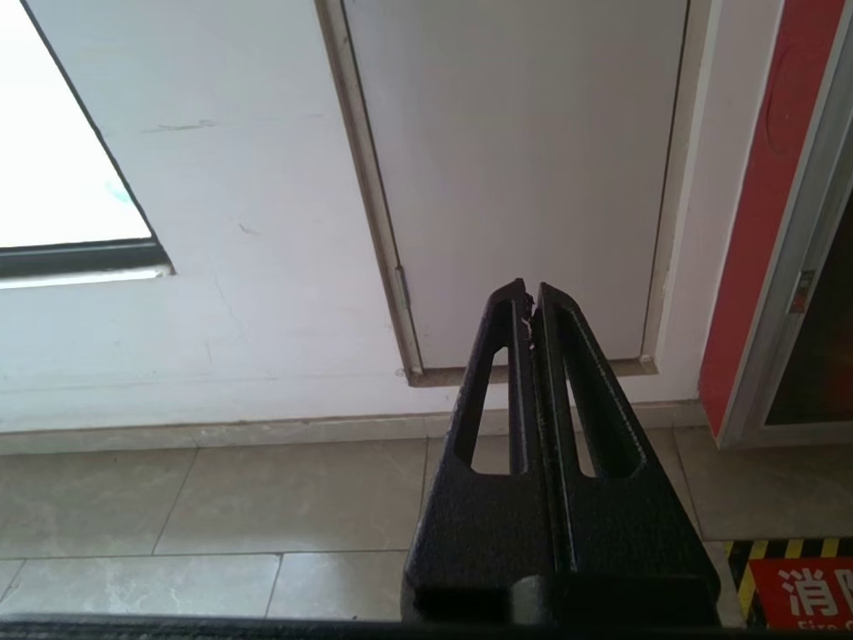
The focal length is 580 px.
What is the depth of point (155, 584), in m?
1.260
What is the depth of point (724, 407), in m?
1.116
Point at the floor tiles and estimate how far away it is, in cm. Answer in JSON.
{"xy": [182, 508], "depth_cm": 137.7}
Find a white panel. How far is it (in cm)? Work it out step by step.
Position in the image: (522, 178)
Endpoints: (379, 187), (663, 187)
Apparent span = 663 - 379 = 284 px
Physical span ~ 50.4 cm
Distance from the camera = focal length * physical span / apparent span = 580 * 50.4 / 284 = 102.9 cm
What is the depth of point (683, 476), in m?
1.298
